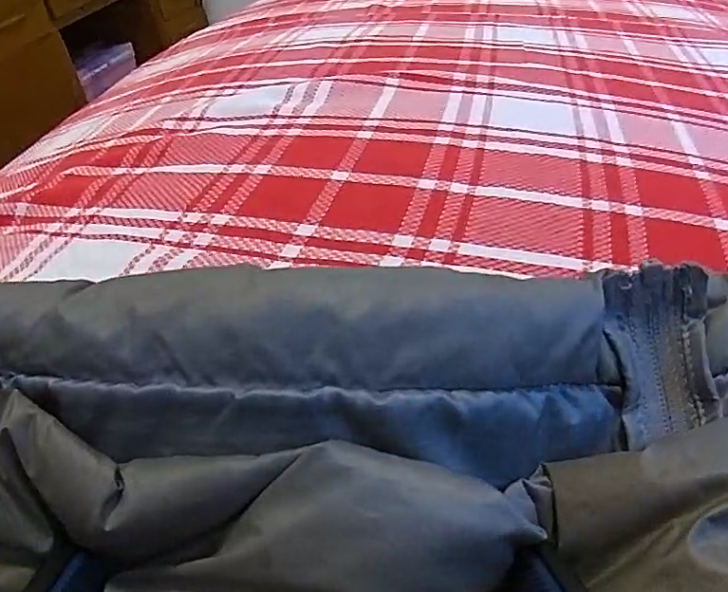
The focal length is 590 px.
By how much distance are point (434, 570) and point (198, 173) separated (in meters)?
0.22

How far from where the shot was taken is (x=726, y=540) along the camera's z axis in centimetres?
8.6

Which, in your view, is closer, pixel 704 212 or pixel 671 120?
pixel 704 212

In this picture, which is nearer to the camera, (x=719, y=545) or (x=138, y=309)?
(x=719, y=545)

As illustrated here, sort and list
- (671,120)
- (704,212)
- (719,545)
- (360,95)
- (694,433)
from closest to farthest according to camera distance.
(719,545) < (694,433) < (704,212) < (671,120) < (360,95)

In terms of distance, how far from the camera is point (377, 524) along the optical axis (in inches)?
3.66

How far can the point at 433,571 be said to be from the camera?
9.2 cm

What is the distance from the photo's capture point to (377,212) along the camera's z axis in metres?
0.21

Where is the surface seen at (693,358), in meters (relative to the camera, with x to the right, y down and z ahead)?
(0.079, 0.012, 0.123)

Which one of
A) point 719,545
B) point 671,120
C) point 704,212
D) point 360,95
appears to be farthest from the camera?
point 360,95

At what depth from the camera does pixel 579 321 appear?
0.403 ft

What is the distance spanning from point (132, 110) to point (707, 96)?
370 millimetres

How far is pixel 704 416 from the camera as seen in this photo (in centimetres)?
11.6

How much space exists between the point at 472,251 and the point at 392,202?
44 millimetres

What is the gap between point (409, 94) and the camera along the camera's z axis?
1.011 ft

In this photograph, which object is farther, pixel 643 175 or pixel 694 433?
pixel 643 175

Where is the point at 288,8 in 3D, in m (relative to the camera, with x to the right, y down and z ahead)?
(-0.077, -0.331, 0.606)

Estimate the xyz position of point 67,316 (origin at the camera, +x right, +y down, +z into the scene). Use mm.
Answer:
(-64, 3, 116)

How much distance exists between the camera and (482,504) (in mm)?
96

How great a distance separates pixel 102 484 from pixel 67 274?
0.14 metres

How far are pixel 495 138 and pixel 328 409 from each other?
7.23 inches

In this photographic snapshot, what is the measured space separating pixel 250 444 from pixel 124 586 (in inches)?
1.50

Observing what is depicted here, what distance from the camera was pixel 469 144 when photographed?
0.820 feet
